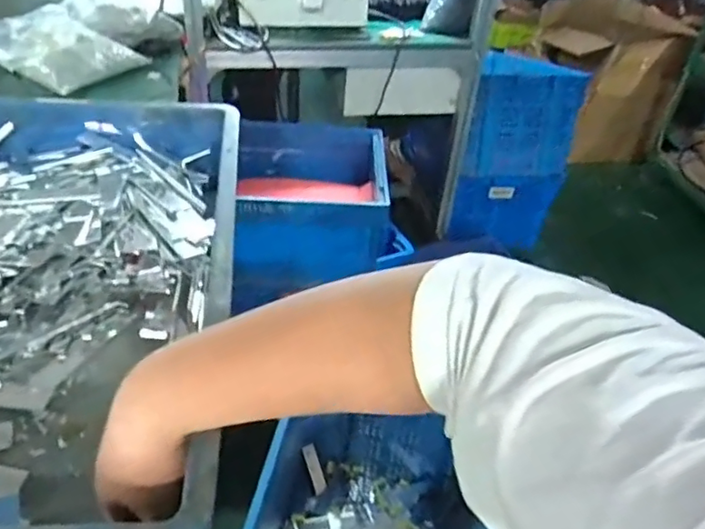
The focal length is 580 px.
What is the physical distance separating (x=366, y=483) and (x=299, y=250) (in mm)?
534

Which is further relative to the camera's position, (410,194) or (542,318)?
(410,194)

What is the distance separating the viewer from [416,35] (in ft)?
5.04

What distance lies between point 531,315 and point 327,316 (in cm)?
13.2

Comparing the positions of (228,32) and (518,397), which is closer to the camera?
(518,397)

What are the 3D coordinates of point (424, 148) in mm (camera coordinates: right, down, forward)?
(236, -380, 1899)

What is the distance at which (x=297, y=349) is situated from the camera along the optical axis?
389 mm

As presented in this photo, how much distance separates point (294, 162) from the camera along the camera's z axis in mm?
1529

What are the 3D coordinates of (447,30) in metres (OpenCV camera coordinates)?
(0.263, -0.647, 1.590)

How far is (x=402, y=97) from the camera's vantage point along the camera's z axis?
5.823 ft

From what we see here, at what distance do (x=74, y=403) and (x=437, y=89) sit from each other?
1424 millimetres

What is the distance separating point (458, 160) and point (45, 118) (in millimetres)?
1296

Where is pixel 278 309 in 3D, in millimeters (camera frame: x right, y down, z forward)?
(-50, 30, 396)

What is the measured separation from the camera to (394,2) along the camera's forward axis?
1657 mm

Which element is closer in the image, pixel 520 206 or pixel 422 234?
pixel 520 206

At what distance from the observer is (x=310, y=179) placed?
1541mm

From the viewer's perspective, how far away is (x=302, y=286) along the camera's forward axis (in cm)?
133.8

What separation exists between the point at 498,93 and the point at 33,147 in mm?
1324

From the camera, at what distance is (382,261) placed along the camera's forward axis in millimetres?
1423

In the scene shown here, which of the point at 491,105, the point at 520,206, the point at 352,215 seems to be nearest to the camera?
the point at 352,215

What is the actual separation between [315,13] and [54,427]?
4.191 feet

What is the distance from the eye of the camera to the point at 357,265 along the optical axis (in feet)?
4.36

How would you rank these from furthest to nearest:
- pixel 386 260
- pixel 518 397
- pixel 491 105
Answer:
pixel 491 105 → pixel 386 260 → pixel 518 397
